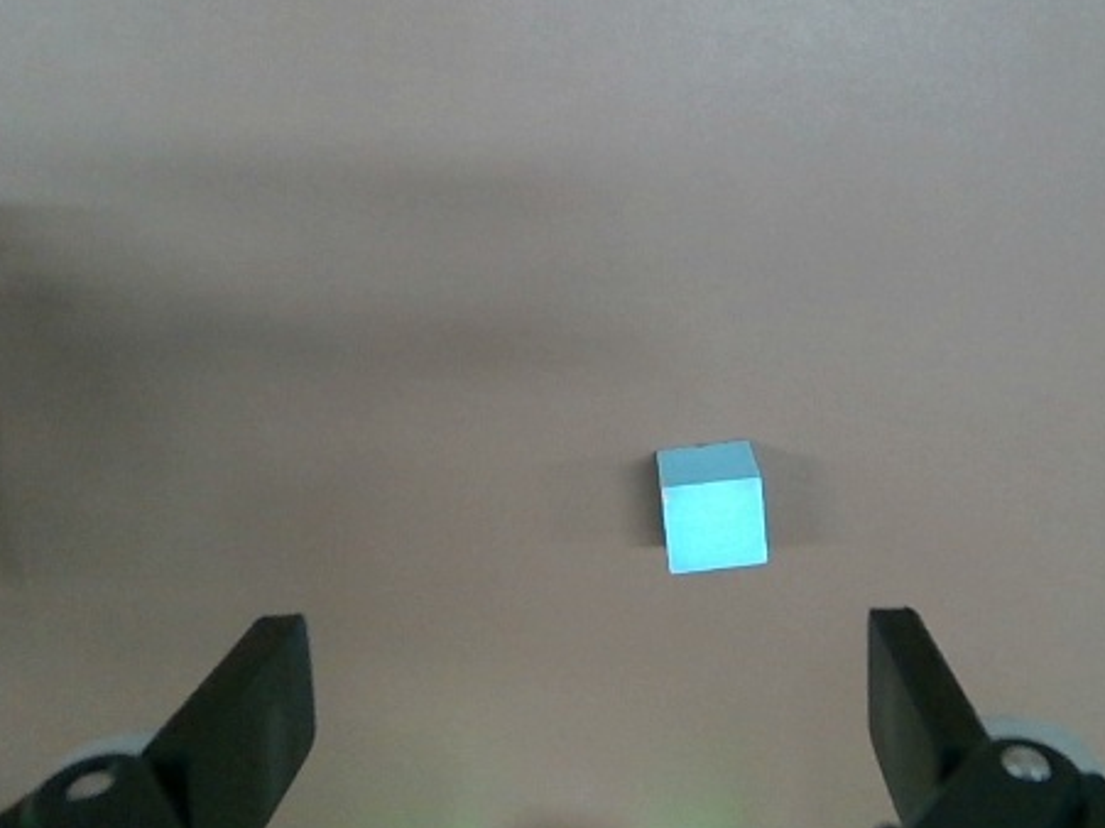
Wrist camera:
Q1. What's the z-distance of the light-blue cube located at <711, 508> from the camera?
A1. Roughly 58.5 centimetres.

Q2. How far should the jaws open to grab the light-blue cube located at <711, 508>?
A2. Roughly 6.5 centimetres.

